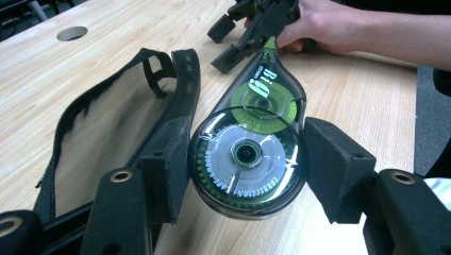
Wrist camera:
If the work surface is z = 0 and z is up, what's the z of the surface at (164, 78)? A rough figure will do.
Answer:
1 in
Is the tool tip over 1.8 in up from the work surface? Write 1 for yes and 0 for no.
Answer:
1
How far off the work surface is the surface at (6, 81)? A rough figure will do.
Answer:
0 in
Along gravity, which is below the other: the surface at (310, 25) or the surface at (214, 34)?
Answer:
the surface at (214, 34)
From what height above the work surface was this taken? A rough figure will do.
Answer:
8 in
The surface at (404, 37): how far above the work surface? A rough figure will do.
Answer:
2 in
